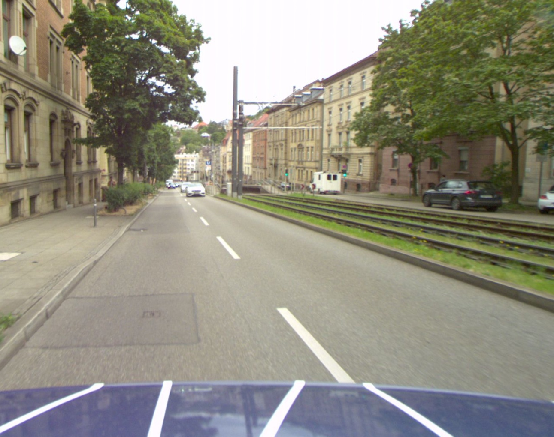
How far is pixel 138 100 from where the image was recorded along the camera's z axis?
1365 centimetres

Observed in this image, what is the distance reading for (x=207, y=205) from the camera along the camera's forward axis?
24334 mm

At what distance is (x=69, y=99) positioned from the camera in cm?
1747

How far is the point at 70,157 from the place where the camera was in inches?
721

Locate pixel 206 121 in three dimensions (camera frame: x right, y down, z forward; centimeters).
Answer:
(-320, -432, 1696)

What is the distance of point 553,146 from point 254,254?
21.7 meters

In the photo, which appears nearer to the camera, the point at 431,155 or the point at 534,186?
the point at 534,186

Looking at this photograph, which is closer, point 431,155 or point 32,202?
point 32,202

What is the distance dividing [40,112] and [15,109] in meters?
2.37

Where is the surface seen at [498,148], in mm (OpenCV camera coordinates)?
(15182, -5299, 33513)

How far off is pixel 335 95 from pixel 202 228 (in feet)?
168

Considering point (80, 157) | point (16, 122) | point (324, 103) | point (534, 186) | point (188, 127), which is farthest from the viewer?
point (324, 103)

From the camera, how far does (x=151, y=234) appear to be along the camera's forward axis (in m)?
12.2

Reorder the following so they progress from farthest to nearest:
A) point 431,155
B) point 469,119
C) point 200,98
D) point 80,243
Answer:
1. point 431,155
2. point 469,119
3. point 200,98
4. point 80,243

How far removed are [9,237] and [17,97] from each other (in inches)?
201

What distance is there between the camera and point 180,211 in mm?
19922

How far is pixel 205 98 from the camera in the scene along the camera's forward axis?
1618 cm

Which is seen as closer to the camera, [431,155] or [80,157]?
[80,157]

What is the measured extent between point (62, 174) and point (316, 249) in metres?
13.2

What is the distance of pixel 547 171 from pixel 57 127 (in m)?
29.5

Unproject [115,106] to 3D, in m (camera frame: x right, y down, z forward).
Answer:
(-6.19, -4.29, 13.81)

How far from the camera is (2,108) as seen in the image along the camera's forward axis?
1015 cm

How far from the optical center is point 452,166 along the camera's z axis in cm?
3764
